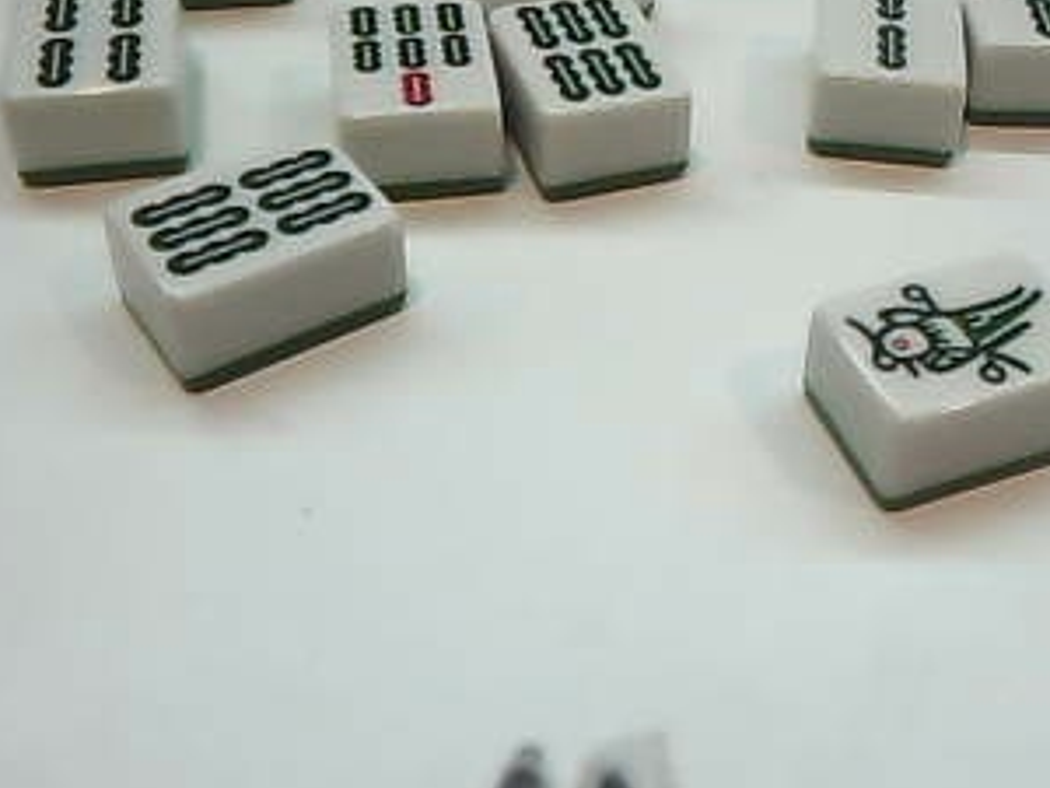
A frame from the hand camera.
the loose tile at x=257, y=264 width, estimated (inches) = 1.9
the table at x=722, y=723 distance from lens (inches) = 9.3
